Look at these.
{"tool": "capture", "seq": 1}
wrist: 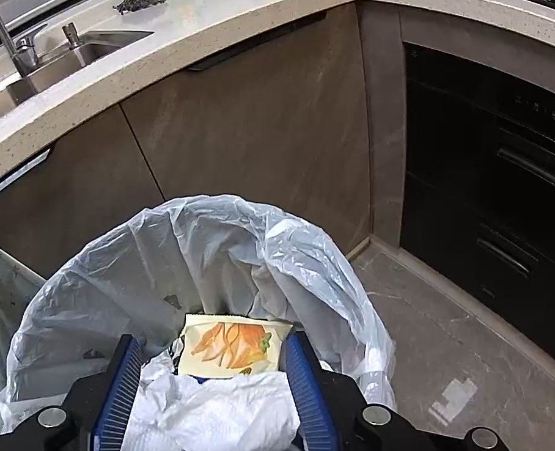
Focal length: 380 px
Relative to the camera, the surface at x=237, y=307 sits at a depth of fourteen inches.
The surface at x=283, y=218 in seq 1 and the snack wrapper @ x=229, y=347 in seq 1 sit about six inches from each other.
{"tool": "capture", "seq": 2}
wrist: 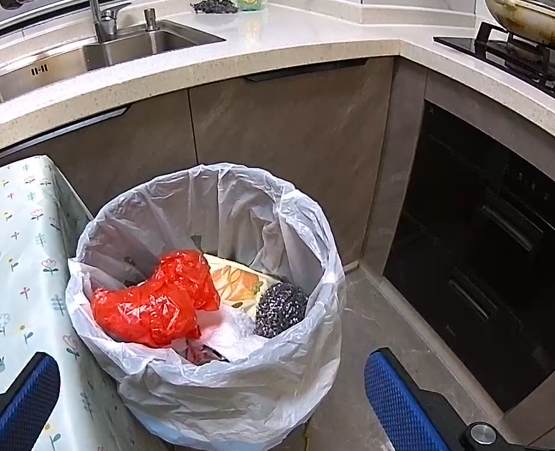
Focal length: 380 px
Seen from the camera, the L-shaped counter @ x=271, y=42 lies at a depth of twenty-six inches.
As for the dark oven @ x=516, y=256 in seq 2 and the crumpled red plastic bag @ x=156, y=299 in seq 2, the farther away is the dark oven.
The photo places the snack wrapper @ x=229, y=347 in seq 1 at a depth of thirteen inches.
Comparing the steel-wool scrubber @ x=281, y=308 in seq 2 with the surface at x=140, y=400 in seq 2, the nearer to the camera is the surface at x=140, y=400 in seq 2.
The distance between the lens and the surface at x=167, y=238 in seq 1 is eleven inches.
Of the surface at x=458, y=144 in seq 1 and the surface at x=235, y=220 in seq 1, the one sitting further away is the surface at x=458, y=144 in seq 1.
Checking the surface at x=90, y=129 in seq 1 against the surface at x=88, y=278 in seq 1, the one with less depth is the surface at x=88, y=278 in seq 1.
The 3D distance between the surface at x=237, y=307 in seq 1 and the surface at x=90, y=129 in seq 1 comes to twelve inches.
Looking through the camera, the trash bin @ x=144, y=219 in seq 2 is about sixteen inches away.
